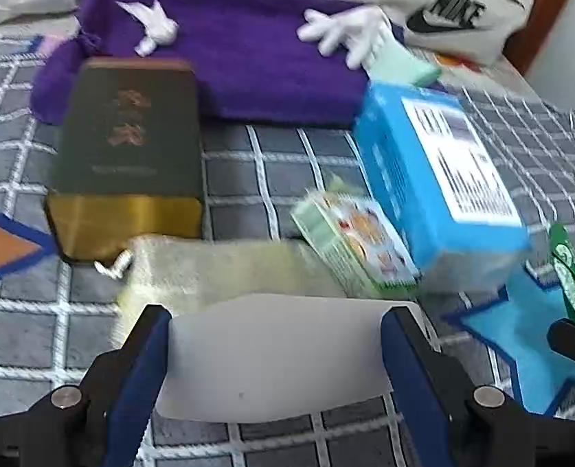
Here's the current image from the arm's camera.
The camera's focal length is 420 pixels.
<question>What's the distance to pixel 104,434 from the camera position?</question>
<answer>about 6.4 centimeters</answer>
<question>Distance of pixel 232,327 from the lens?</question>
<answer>about 10.5 centimeters</answer>
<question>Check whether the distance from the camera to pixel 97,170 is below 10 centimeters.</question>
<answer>no</answer>
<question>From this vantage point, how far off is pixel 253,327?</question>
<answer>about 10.6 centimeters</answer>
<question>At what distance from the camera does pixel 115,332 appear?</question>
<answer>about 20.1 centimeters</answer>
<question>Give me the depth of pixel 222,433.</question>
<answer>about 18.7 centimeters</answer>
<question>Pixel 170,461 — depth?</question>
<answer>about 17.2 centimeters</answer>
